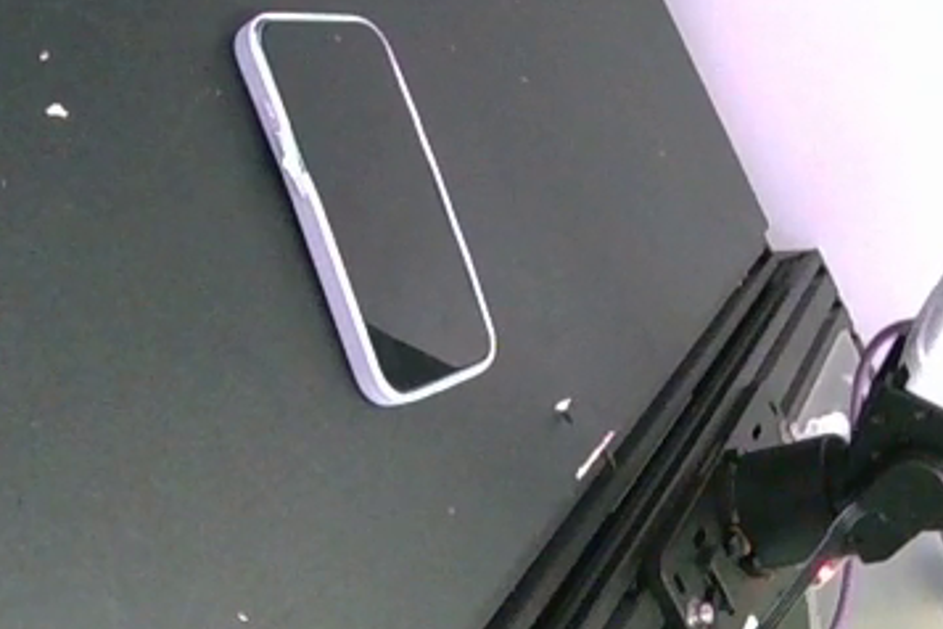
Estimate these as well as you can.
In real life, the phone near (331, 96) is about 152mm long.
